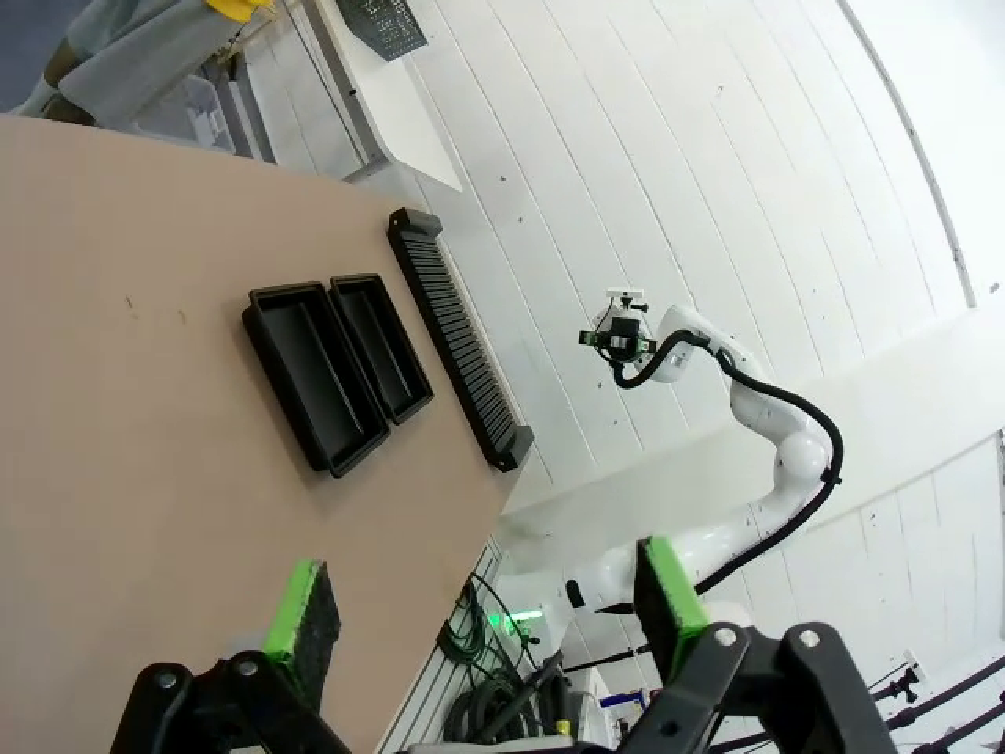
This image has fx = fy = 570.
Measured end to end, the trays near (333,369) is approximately 19 cm.
